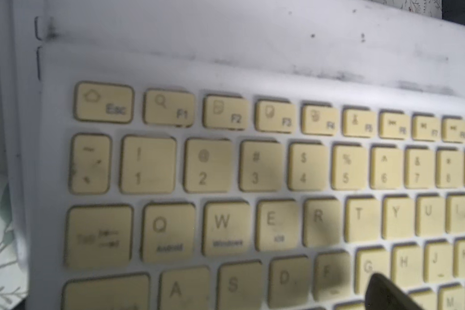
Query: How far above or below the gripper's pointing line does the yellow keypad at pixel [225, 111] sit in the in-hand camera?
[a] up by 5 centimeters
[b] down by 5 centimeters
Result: a
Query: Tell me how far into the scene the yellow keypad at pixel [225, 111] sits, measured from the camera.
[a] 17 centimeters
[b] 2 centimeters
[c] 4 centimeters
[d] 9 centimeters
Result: d
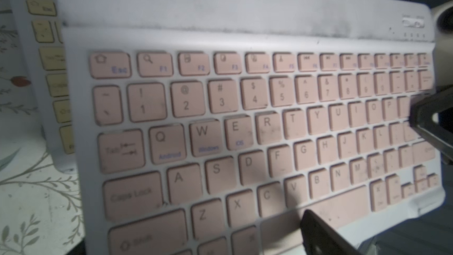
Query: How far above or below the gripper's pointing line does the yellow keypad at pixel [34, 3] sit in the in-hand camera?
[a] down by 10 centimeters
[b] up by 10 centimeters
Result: b
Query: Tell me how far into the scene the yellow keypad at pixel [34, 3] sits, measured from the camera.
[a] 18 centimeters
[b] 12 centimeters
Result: b
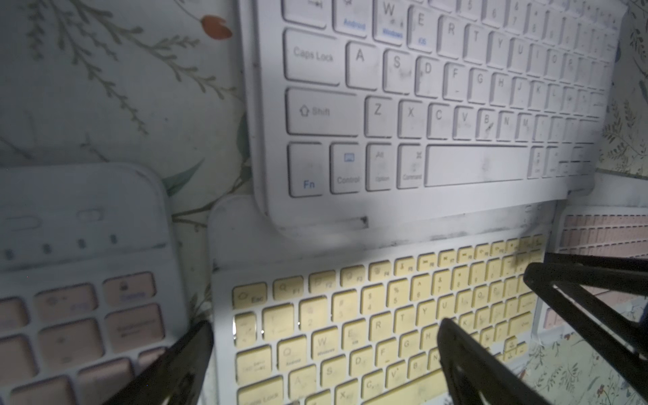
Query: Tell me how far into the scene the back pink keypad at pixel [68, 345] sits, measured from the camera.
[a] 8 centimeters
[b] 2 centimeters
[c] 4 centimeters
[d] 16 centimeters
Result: a
